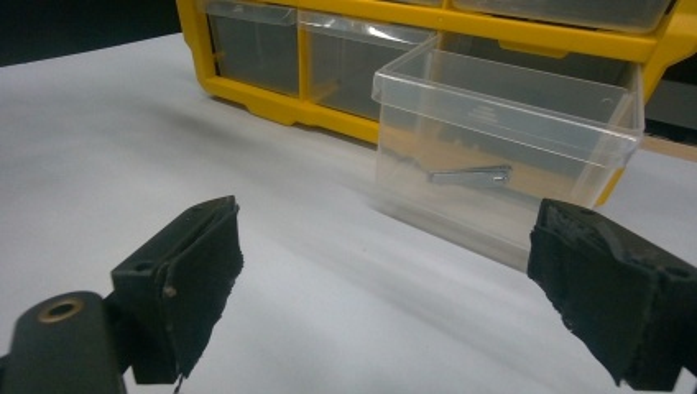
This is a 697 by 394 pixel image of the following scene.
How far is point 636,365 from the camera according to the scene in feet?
0.208

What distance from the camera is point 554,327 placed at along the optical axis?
18.4 centimetres

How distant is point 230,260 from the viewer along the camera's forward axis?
8.7cm

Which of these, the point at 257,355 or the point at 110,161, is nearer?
the point at 257,355

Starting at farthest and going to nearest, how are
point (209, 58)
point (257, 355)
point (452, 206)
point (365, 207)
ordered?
point (209, 58) → point (365, 207) → point (452, 206) → point (257, 355)

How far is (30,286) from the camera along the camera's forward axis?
0.626 ft

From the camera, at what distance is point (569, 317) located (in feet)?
0.258

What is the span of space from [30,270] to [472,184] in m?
0.251

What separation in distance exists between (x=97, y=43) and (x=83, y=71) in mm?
135

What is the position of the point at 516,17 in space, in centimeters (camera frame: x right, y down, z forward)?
(10.6, -11.3, 22.3)

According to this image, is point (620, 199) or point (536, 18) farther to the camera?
point (620, 199)

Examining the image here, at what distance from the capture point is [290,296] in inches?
7.59

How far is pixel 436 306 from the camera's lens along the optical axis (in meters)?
0.191

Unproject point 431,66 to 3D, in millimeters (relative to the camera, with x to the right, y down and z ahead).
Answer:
(56, -87, 240)

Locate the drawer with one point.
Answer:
[502,140]

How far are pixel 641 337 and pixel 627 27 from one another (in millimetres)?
207

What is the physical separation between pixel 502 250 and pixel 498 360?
0.070 meters

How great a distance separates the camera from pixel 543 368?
0.166 meters
